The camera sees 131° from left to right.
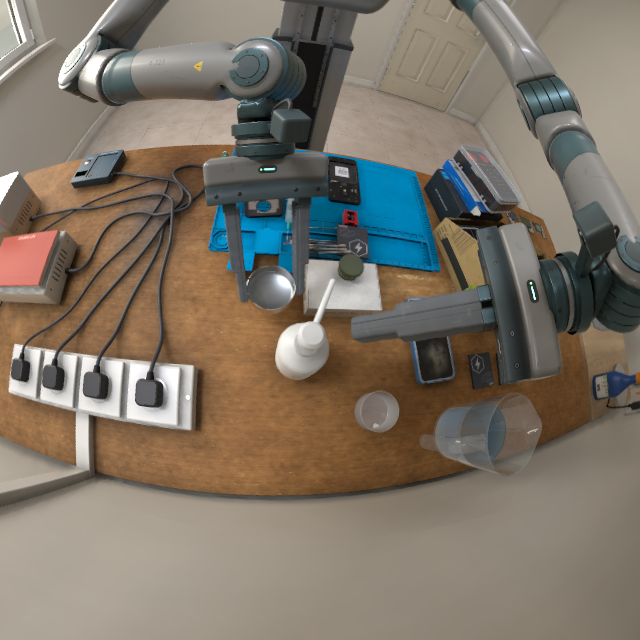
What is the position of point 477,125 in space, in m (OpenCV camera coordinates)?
(1.802, -2.225, 2.284)

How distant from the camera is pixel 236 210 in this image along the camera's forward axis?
27.5cm

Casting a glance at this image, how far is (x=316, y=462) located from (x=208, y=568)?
9.58 inches

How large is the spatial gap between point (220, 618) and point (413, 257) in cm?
58.8

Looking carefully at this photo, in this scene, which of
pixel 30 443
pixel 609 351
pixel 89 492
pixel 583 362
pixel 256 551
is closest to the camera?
pixel 256 551

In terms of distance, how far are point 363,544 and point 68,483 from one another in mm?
394

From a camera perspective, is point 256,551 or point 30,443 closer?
point 256,551

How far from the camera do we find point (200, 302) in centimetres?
42.1

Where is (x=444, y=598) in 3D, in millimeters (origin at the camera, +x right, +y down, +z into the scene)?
(86, 192, 109)

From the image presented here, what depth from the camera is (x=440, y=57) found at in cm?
162.8

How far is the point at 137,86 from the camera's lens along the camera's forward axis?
0.19 meters

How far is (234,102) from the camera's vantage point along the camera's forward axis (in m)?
1.67

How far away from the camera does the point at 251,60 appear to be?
0.17 meters

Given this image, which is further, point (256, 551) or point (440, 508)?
point (440, 508)

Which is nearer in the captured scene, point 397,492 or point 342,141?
point 397,492

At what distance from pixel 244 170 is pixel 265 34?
106.50 inches

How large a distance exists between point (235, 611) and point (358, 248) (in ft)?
1.70

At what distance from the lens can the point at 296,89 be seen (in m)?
0.22

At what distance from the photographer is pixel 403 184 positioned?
1.939 feet

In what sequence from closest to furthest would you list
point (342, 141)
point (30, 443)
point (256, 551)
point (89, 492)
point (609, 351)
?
point (256, 551)
point (89, 492)
point (30, 443)
point (609, 351)
point (342, 141)

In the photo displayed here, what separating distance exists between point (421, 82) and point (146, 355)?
124.86 inches

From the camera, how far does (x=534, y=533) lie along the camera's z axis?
0.15 meters

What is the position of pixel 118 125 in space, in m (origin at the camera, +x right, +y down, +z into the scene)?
(-1.617, -1.561, 1.430)
